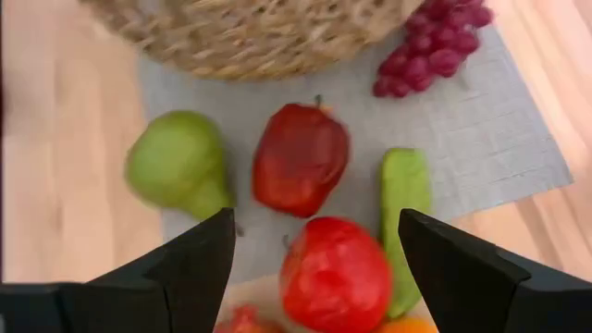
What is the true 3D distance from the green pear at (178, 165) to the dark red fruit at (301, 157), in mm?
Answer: Close to 85 mm.
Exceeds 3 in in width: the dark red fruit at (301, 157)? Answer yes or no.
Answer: no
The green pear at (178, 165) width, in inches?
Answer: Around 2.8 in, I'd say.
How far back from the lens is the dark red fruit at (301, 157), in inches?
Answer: The depth is 8.0 in.
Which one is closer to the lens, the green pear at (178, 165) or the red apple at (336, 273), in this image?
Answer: the red apple
